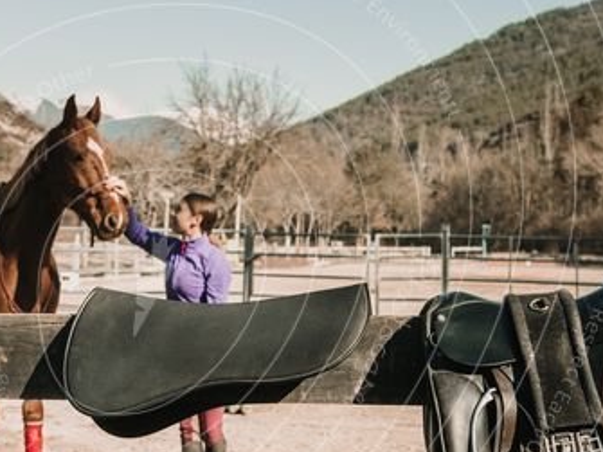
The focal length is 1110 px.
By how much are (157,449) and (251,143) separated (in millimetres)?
2830

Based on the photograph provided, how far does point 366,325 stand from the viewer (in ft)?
8.09

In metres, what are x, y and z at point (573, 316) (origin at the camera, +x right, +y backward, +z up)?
(0.55, -2.37, -0.19)

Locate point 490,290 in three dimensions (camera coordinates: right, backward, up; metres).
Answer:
(3.42, -20.99, -1.21)

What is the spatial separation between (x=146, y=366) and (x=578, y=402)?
922 mm

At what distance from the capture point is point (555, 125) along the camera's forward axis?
66154 mm

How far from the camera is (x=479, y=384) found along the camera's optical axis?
95.3 inches

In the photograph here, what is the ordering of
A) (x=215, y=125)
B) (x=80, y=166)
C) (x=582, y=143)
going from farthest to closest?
(x=582, y=143) → (x=215, y=125) → (x=80, y=166)

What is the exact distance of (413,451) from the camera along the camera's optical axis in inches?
358

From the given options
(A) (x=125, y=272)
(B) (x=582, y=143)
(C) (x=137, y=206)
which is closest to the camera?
(C) (x=137, y=206)

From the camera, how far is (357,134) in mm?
11032

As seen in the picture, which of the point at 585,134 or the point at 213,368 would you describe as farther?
the point at 585,134

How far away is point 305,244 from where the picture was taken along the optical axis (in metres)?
19.4

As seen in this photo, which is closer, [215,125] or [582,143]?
[215,125]

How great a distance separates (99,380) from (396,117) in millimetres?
3137

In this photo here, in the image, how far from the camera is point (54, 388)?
8.13ft

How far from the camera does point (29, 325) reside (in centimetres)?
247

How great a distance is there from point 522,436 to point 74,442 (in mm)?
7019

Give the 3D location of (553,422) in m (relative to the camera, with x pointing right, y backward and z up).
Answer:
(0.52, -2.37, -0.41)

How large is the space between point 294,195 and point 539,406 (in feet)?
61.8

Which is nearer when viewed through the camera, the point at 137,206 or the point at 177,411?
the point at 177,411

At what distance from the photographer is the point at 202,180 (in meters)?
11.5

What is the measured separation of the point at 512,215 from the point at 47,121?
34.4 meters
